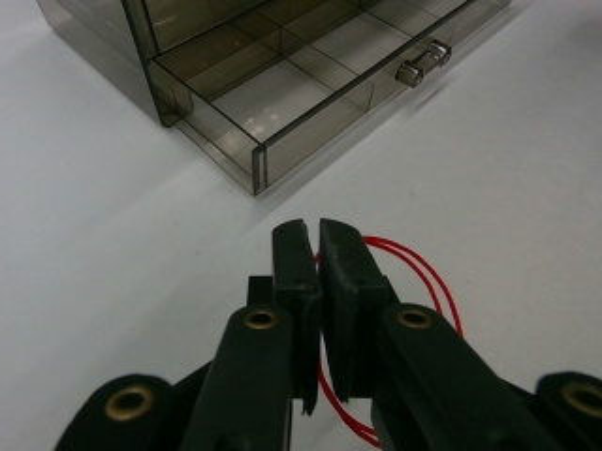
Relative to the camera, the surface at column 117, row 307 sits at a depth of 6.2 in.
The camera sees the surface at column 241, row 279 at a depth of 6.5 in.
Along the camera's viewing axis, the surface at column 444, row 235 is 7.1 in out.
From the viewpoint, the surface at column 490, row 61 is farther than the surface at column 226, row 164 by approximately 2.2 in.
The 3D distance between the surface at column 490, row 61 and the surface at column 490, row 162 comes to 3.3 in.
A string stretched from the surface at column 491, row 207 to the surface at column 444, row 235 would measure 1.1 in.
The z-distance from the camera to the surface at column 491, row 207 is 7.5 in.
